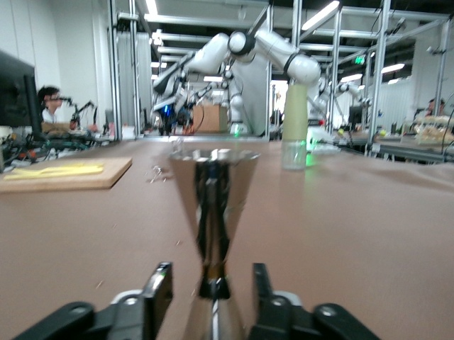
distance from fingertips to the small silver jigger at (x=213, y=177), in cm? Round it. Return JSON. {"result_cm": 7}
